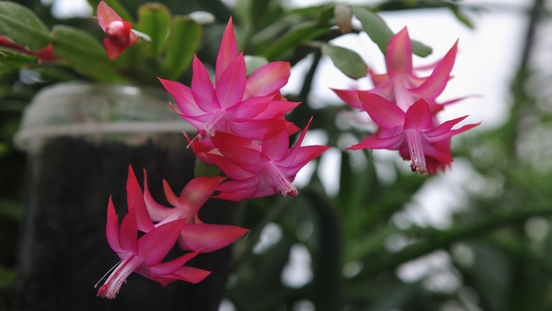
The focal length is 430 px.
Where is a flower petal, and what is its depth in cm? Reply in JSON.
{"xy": [209, 236], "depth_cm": 18.3}
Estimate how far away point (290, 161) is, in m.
0.19
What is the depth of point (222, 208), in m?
0.30
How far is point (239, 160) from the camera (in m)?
0.17
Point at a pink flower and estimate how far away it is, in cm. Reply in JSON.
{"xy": [162, 234], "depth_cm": 17.1}
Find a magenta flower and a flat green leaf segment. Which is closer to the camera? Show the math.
Magenta flower: pixel (234, 95), depth ≈ 17.3 cm
Flat green leaf segment: pixel (383, 31), depth ≈ 23.7 cm
Depths: 17.3 < 23.7
Closer: magenta flower
